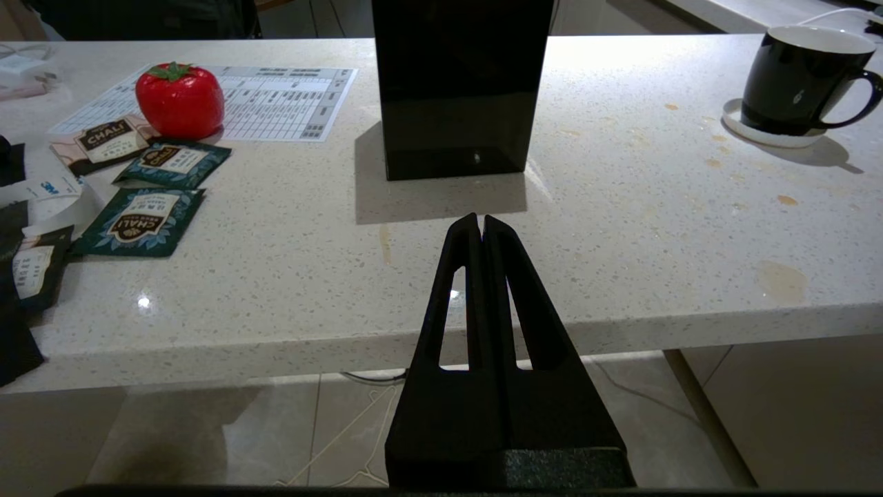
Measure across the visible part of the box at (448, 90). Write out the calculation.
Real size ≈ 13.6 cm
Opposite edges: (379, 90), (538, 90)
Apparent size = 538 - 379 = 159 px
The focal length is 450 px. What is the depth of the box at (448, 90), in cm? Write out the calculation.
Distance = focal length * real size / apparent size = 450 * 13.6 / 159 = 38.5 cm
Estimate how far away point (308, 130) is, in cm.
49.6
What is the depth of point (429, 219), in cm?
38.4
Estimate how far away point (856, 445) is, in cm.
76.7
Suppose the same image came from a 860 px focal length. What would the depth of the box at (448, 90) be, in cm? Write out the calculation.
Distance = focal length * real size / apparent size = 860 * 13.6 / 159 = 73.6 cm
